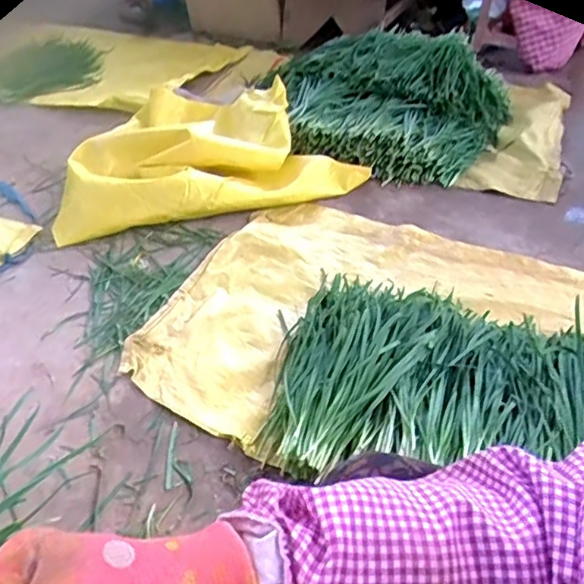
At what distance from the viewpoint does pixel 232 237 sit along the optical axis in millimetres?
1158

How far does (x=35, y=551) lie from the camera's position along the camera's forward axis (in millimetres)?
228

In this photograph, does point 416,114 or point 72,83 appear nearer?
point 416,114

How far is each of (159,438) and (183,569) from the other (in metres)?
0.654

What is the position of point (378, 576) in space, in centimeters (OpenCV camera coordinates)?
(4.0, 13.2, 26.9)

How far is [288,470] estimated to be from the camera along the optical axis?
78.1 cm

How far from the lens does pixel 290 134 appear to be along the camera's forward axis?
1297mm

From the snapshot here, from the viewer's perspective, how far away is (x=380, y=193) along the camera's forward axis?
4.170 ft

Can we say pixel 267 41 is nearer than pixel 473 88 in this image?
No

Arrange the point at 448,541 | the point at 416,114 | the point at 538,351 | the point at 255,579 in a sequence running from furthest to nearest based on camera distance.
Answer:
the point at 416,114
the point at 538,351
the point at 448,541
the point at 255,579

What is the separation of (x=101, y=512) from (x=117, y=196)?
0.643m

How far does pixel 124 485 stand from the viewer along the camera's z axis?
0.805 meters

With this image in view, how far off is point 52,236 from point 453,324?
81.6 cm

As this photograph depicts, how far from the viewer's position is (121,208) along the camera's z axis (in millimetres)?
1191

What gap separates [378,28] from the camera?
1533 millimetres

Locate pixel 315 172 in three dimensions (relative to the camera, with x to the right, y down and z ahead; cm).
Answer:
(5.0, -25.5, 125.7)

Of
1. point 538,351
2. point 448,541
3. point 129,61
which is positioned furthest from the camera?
point 129,61

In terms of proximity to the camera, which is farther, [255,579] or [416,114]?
[416,114]

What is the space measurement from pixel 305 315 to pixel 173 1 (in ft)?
4.839

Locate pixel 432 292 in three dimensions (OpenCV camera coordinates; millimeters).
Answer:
(243, 1, 1007)

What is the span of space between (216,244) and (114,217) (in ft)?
0.708

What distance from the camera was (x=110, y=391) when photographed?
91.9 cm

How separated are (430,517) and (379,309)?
0.641 m
